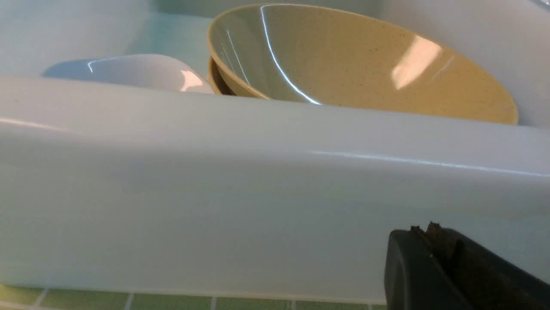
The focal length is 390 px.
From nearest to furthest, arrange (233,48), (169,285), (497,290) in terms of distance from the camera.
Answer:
1. (497,290)
2. (169,285)
3. (233,48)

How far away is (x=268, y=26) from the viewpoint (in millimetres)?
343

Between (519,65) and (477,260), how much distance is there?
0.25 meters

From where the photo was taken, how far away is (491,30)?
327 millimetres

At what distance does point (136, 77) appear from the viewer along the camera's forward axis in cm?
32.2

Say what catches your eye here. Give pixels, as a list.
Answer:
- white box (258, 172)

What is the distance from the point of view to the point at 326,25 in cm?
35.9

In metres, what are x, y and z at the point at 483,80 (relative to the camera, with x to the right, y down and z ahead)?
(0.158, -0.061, 0.299)

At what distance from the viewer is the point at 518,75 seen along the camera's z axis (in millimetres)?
288

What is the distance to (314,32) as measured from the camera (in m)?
0.36

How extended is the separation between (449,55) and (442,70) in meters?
0.01

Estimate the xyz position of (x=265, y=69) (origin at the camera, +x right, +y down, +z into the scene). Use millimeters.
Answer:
(-10, -82, 349)

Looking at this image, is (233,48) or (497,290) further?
(233,48)

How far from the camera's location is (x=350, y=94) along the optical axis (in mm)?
371

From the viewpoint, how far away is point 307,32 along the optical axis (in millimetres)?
353

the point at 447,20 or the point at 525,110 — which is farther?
the point at 447,20

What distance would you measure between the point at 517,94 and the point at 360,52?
0.14 metres

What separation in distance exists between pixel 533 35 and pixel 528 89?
39 millimetres
